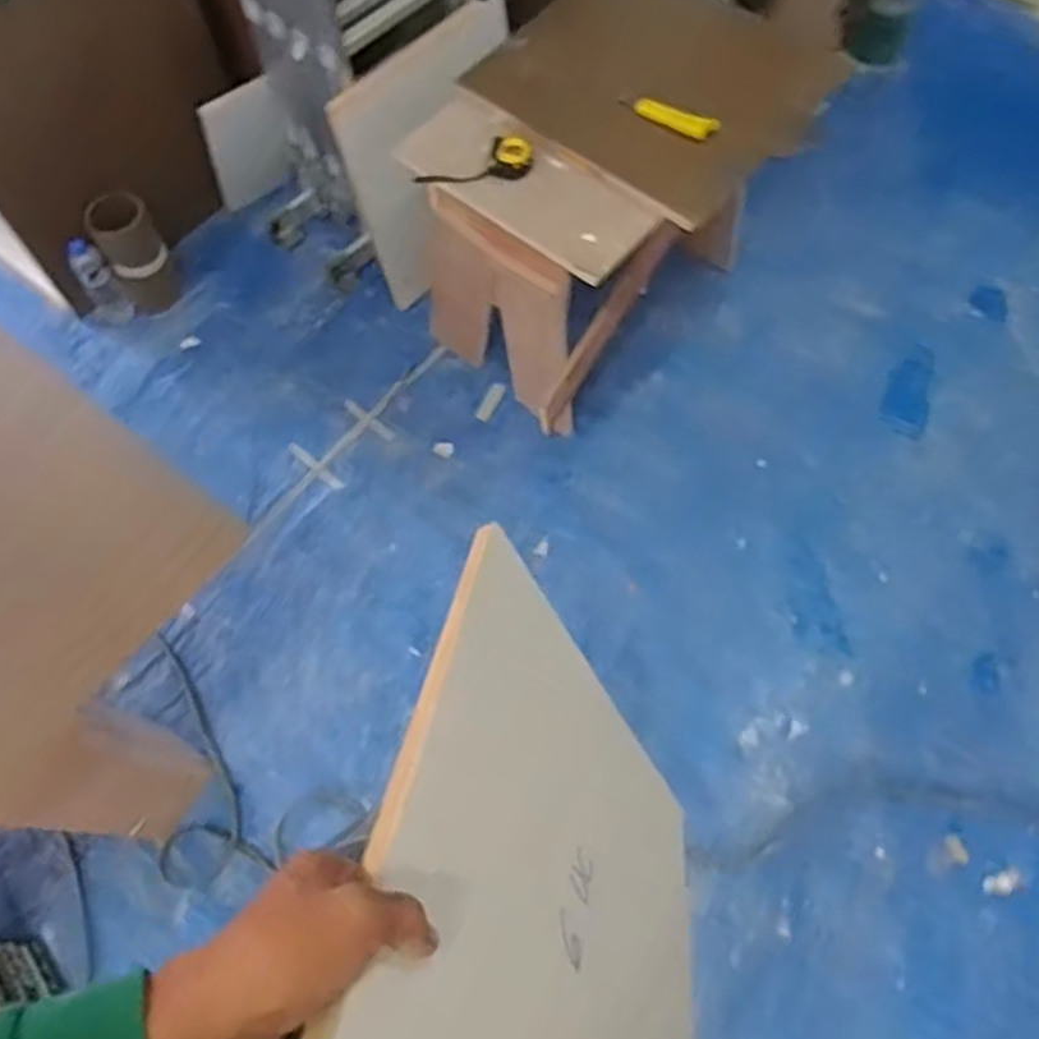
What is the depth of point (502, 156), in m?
1.390
